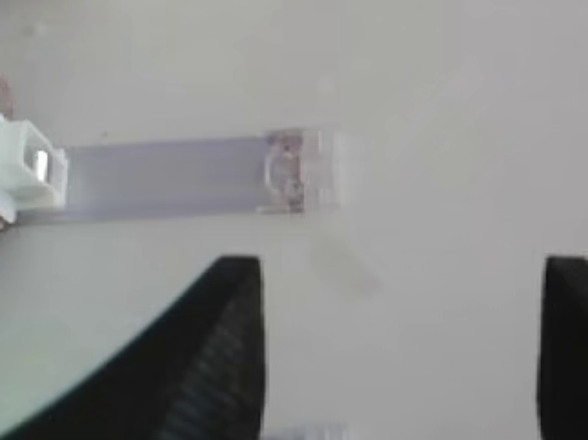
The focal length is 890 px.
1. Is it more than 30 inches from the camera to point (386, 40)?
no
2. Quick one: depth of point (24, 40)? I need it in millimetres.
432
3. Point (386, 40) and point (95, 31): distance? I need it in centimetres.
13.8
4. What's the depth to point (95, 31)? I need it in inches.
17.0
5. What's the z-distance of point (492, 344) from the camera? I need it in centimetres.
35.3
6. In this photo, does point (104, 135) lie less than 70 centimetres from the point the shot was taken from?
yes
